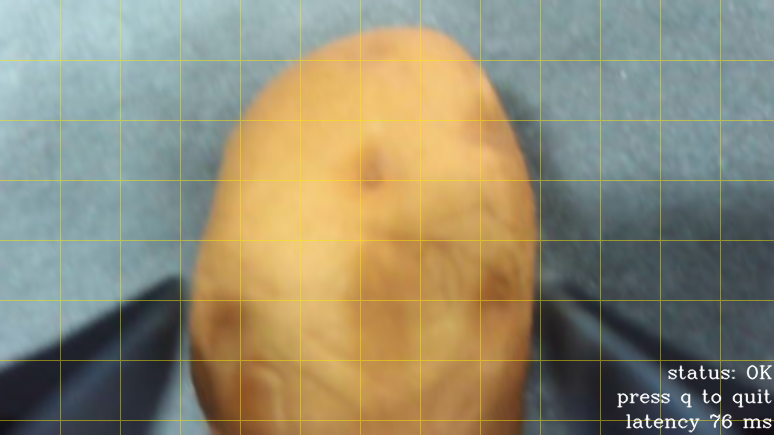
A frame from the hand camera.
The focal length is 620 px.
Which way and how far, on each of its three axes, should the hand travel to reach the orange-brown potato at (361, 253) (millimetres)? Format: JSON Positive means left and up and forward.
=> {"left_mm": 1, "up_mm": 30, "forward_mm": -38}
